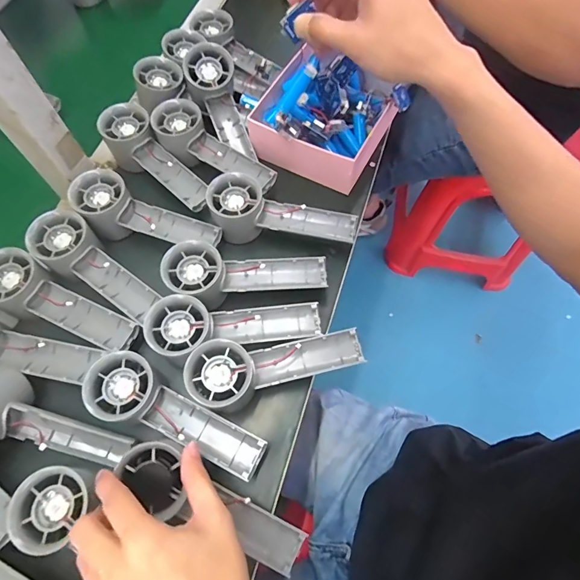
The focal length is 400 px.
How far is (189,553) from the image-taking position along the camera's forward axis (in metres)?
0.24

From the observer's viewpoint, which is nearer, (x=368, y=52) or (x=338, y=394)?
(x=368, y=52)

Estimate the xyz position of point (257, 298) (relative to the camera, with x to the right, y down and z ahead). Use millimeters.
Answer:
(-34, 9, 416)

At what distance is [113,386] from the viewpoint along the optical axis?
34.3cm

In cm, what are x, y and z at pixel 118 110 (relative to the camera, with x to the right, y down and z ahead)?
(-19.5, -20.5, 45.5)

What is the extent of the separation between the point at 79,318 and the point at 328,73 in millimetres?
362

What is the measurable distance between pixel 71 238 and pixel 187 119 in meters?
0.19

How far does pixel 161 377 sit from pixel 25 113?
0.27m

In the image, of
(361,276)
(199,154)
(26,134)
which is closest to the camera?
(26,134)

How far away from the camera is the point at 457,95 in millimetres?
301

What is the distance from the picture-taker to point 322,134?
0.45 m

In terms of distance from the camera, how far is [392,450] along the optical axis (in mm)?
513

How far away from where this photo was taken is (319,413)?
1.782 ft

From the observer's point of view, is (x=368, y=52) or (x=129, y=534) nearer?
(x=129, y=534)

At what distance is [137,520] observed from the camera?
25.0 centimetres

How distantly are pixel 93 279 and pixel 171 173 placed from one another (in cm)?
14.9

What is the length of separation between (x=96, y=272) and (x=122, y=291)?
0.115 feet

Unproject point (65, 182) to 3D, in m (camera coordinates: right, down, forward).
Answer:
(-0.242, -0.116, 0.432)

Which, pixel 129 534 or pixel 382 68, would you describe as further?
pixel 382 68

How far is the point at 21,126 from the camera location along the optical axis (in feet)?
1.20

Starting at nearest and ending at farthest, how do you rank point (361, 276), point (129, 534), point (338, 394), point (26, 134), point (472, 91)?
1. point (129, 534)
2. point (472, 91)
3. point (26, 134)
4. point (338, 394)
5. point (361, 276)

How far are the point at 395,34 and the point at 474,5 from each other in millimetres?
185

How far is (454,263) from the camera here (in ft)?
3.70
